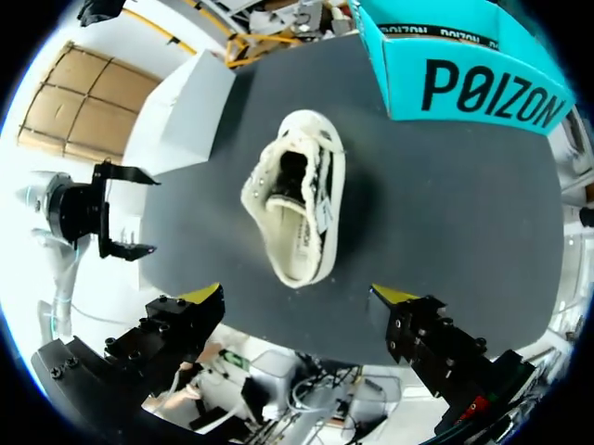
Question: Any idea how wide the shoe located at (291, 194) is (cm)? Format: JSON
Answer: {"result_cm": 12.9}

